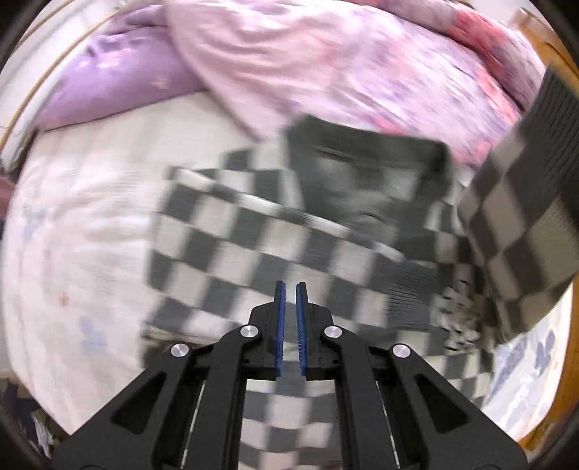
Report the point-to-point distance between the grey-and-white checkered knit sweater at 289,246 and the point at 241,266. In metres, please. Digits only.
0.065
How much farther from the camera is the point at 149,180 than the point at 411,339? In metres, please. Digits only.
0.067
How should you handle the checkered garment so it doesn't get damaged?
Grip gently, avoid snagging or stretching it
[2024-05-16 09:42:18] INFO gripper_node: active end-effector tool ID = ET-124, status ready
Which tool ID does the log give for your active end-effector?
ET-124
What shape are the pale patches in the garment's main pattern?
Roughly square or rectangular
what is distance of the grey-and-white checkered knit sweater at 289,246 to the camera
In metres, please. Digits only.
0.275
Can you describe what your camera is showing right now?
My black gripper with blue-tipped fingers is above a grey-and-white checkered garment spread on a bed with a pale sheet, with pink and purple bedding behind it.
